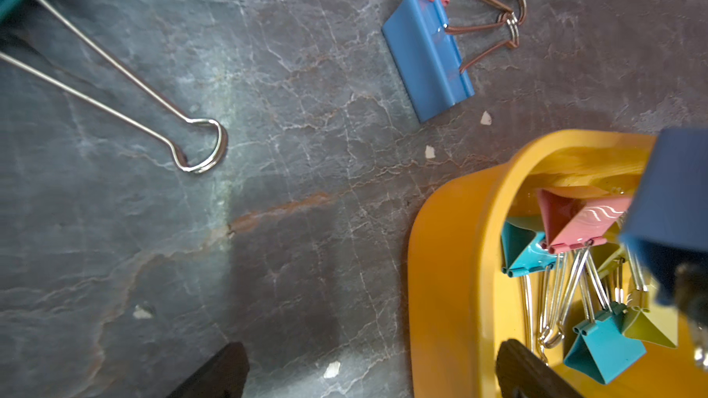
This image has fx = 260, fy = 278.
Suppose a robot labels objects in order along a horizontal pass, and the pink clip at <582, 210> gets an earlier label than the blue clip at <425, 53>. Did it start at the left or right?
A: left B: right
B

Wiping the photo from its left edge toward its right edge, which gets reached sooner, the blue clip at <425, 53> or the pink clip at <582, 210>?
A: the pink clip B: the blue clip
B

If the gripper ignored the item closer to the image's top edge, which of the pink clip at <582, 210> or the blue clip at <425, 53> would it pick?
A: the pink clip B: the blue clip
A

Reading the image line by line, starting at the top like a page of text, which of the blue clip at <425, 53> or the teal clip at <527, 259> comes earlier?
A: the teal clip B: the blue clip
B

